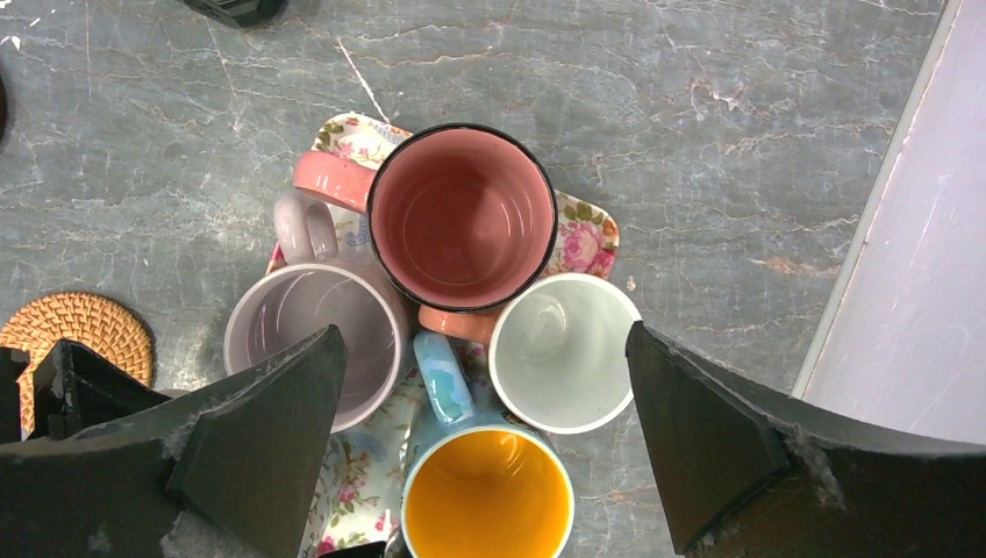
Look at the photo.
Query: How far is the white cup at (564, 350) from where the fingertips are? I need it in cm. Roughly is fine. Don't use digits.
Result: Twenty centimetres.
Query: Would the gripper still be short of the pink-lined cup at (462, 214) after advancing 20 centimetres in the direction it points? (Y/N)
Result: N.
